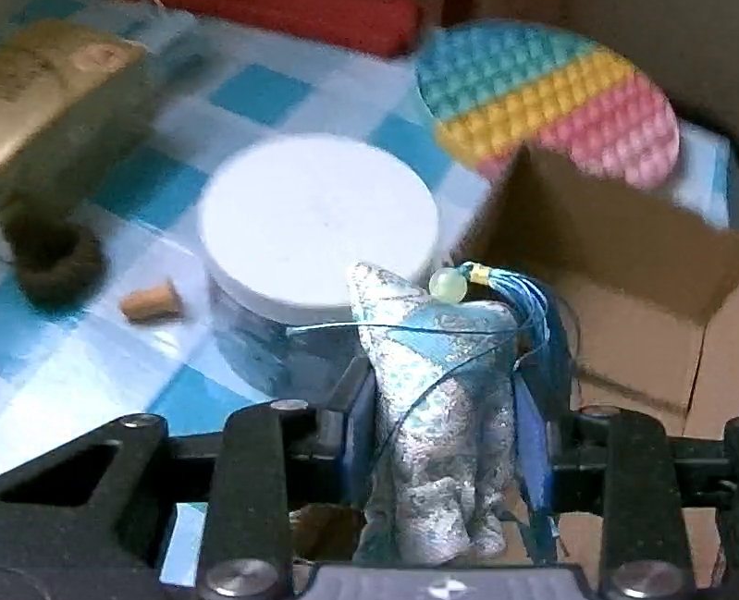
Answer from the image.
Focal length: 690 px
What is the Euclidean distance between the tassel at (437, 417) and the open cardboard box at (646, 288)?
0.228 m
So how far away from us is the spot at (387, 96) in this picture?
0.440 m
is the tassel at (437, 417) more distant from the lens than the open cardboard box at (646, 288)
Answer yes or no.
No
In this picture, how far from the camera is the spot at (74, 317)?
0.305 m
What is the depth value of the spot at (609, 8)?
1.022 m
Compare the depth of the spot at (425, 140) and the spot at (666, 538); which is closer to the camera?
The spot at (666, 538)
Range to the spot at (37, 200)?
0.315 m
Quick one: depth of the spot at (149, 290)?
0.304 m
